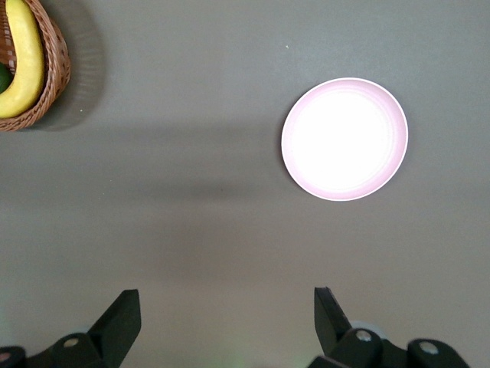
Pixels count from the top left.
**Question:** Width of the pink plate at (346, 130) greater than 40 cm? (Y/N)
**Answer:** N

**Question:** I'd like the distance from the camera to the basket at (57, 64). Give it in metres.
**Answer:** 0.439

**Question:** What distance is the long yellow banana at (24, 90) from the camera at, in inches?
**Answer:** 18.3

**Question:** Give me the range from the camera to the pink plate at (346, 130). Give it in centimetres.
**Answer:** 47.9

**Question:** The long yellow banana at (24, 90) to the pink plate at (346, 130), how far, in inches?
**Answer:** 20.3

